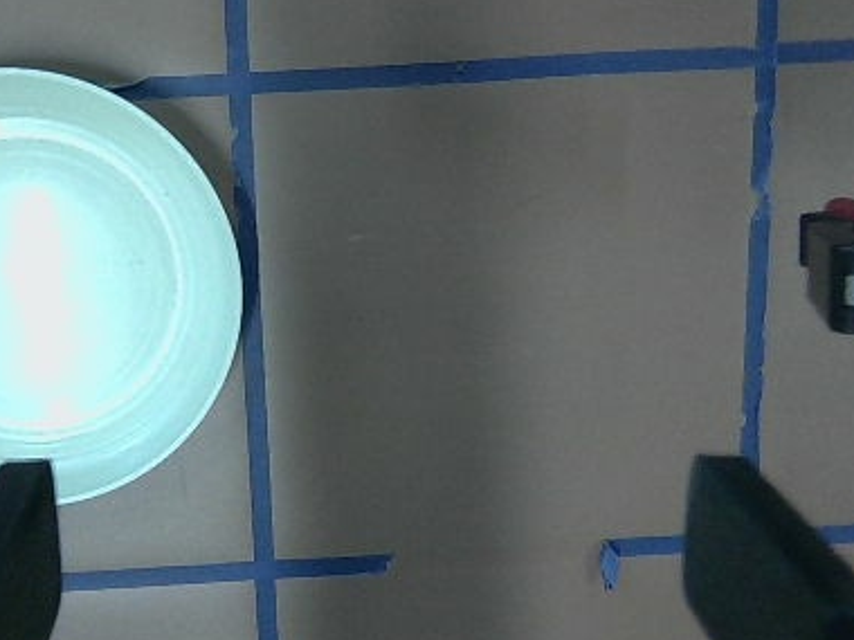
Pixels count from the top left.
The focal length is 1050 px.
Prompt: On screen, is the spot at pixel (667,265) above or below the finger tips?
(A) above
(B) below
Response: (A)

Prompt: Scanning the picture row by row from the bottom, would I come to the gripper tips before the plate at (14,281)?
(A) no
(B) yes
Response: (B)

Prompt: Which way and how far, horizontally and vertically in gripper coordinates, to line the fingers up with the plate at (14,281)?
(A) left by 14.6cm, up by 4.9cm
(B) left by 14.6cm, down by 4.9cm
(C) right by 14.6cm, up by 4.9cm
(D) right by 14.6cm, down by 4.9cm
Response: (B)

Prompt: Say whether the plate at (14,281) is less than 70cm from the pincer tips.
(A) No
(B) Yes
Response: (B)

